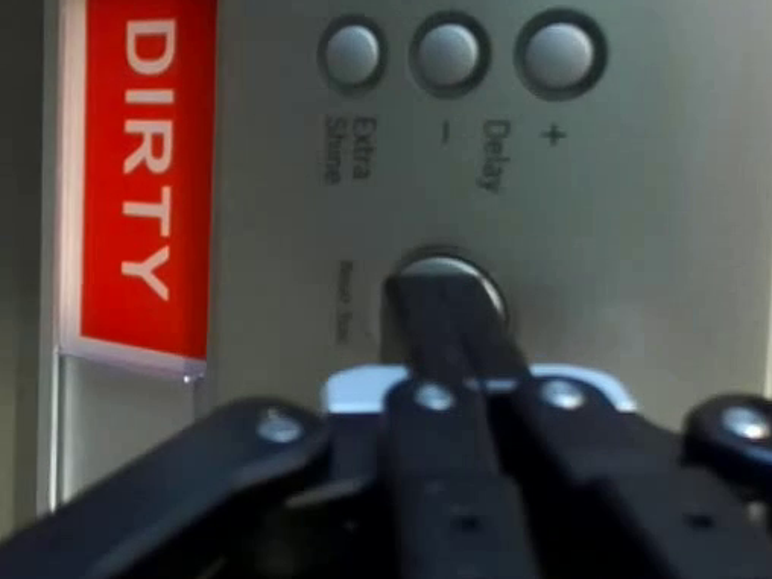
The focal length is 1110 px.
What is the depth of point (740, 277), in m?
0.156
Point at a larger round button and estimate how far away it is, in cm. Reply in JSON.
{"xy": [450, 44], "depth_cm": 17.3}
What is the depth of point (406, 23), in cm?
17.7
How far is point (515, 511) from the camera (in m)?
0.098
